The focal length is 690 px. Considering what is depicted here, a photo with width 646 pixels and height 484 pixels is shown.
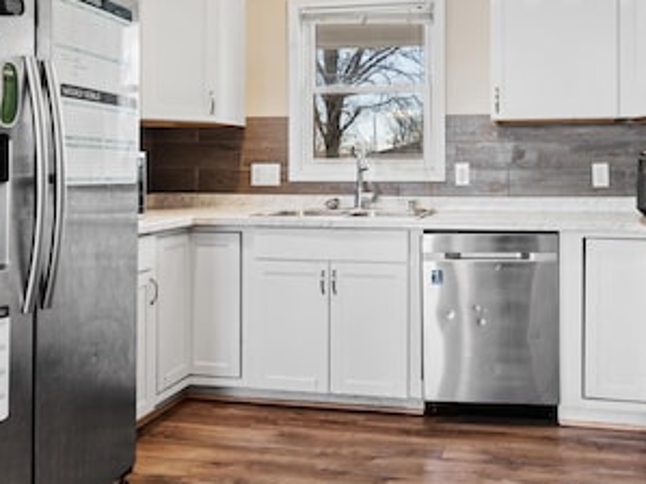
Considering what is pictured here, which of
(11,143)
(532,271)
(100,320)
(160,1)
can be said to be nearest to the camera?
(11,143)

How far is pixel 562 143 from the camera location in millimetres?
3469

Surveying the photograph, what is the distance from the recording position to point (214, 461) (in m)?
2.88

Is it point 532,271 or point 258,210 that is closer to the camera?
point 532,271

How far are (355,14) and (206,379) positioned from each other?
2073 mm

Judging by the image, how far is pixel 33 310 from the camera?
2.11 m

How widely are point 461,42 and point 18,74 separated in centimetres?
234

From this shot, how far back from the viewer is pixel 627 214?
326 centimetres

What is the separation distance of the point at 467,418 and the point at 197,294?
1412mm

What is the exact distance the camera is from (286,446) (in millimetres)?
3002

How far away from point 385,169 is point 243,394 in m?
1.36

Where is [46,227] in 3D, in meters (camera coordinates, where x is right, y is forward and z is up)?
(-0.77, 2.09, 0.05)

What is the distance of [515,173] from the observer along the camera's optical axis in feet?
11.7

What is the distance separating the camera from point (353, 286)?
3296 millimetres

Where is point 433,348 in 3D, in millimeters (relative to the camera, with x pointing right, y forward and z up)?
(511, 3202, -480)

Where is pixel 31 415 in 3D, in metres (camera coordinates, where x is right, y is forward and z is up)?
(-0.81, 2.16, -0.48)

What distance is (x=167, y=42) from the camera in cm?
359

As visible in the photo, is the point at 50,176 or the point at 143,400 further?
the point at 143,400

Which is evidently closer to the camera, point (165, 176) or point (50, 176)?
point (50, 176)

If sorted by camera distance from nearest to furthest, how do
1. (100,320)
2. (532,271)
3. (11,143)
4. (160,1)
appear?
(11,143)
(100,320)
(532,271)
(160,1)

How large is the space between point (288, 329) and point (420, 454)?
90 cm

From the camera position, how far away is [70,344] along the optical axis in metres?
2.29

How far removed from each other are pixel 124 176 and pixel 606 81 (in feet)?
7.18
